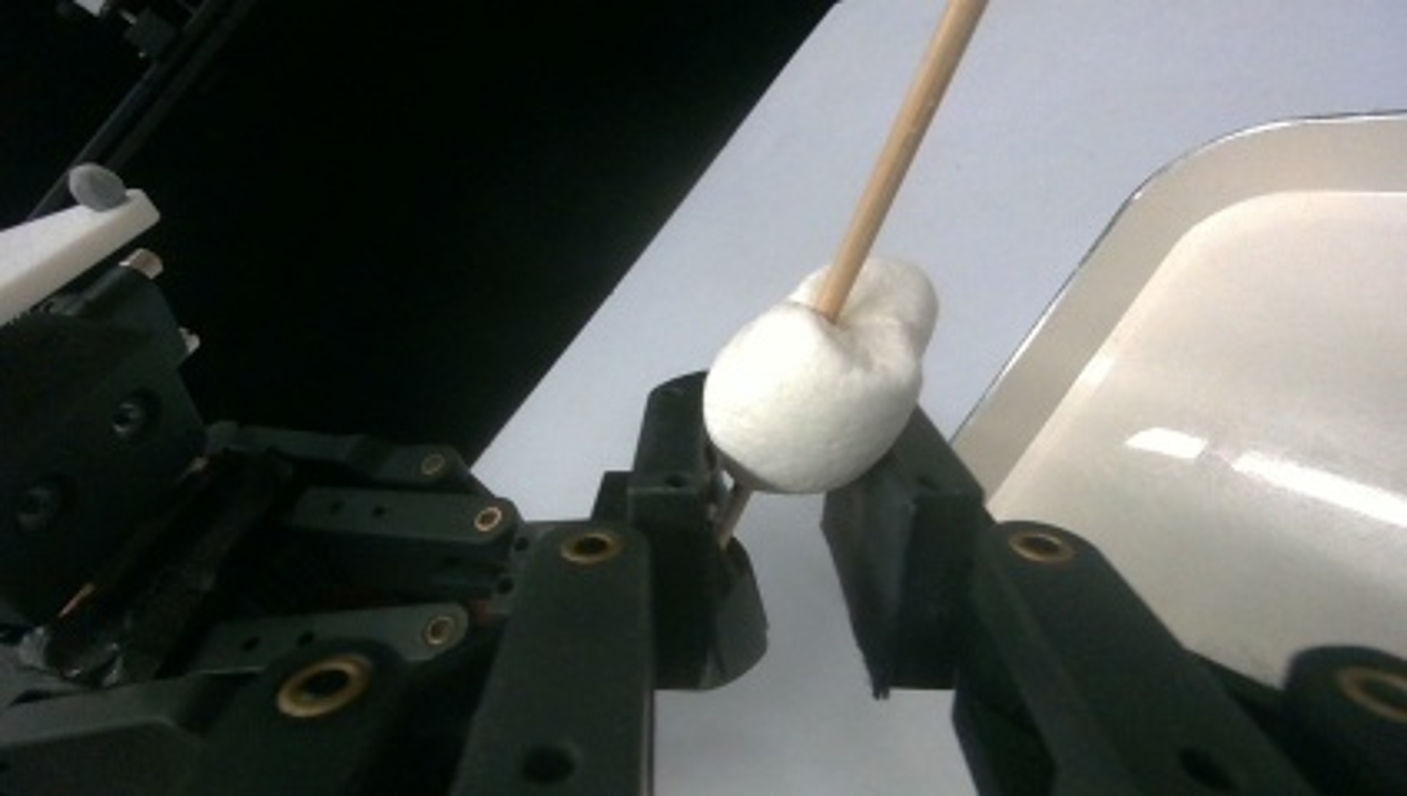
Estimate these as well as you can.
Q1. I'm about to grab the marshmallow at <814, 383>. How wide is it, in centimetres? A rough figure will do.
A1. 2 cm

